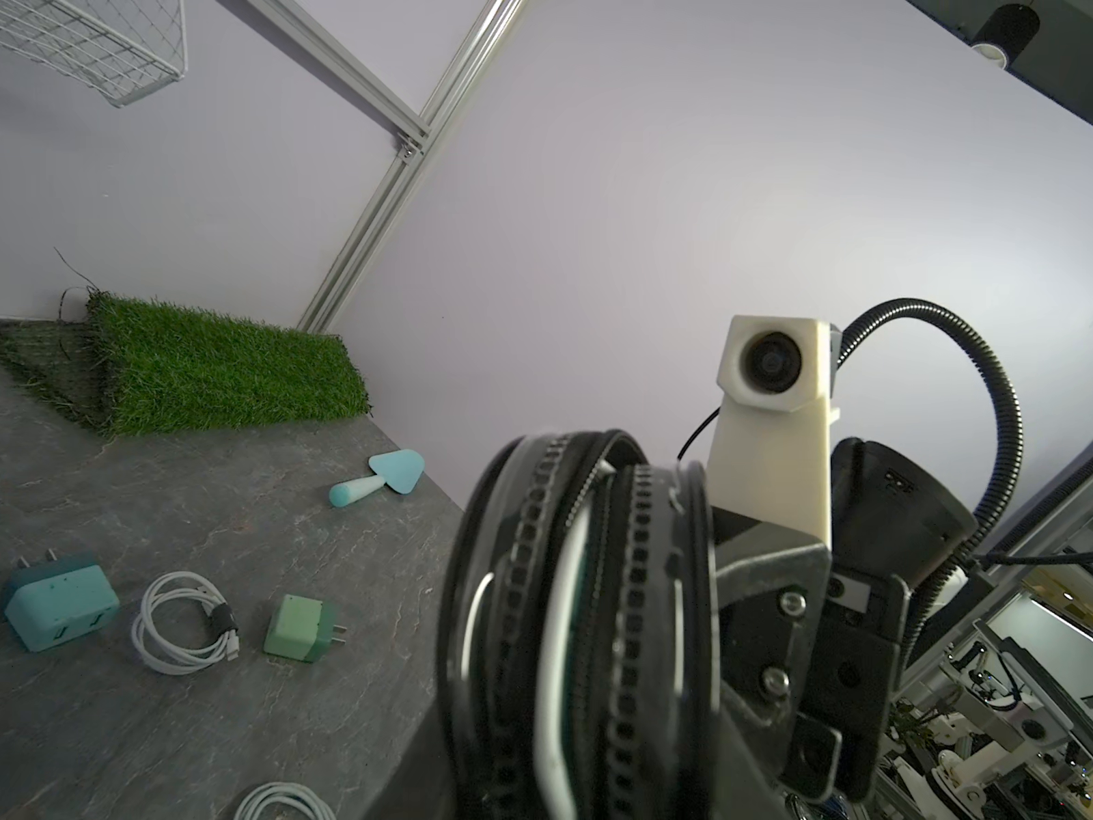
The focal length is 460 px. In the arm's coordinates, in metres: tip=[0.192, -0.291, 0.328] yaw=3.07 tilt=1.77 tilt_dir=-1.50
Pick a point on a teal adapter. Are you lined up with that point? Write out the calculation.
Teal adapter: at (57, 596)
Where the gripper would land if lowered vertically: (562, 665)
Gap right in the image ≈ -0.196 m
Gap up in the image ≈ 0.180 m
Image right, in the arm's axes = (cos(yaw), sin(yaw)) = (cos(3.07), sin(3.07)) = (-0.997, 0.072)
Image up, in the arm's axes = (-sin(yaw), cos(yaw)) = (-0.072, -0.997)
Move = gap right * image right + gap up * image up = -0.196 * (-0.997, 0.072) + 0.180 * (-0.072, -0.997) = (0.182, -0.194) m
Goal = tip + move = (0.192, -0.291) + (0.182, -0.194) = (0.374, -0.485) m
Distance to move = sqrt(0.182^2 + (-0.194)^2) = 0.266 m
Lined up (within 0.02 m)? 0.266 >= 0.02, so no
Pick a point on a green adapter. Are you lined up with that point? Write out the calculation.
Green adapter: at (303, 624)
Where the gripper would land if lowered vertically: (562, 665)
Gap right in the image ≈ -0.065 m
Gap up in the image ≈ 0.259 m
Image right, in the arm's axes = (cos(yaw), sin(yaw)) = (cos(3.07), sin(3.07)) = (-0.997, 0.072)
Image up, in the arm's axes = (-sin(yaw), cos(yaw)) = (-0.072, -0.997)
Move = gap right * image right + gap up * image up = -0.065 * (-0.997, 0.072) + 0.259 * (-0.072, -0.997) = (0.046, -0.263) m
Goal = tip + move = (0.192, -0.291) + (0.046, -0.263) = (0.238, -0.554) m
Distance to move = sqrt(0.046^2 + (-0.263)^2) = 0.267 m
Lined up (within 0.02 m)? 0.267 >= 0.02, so no
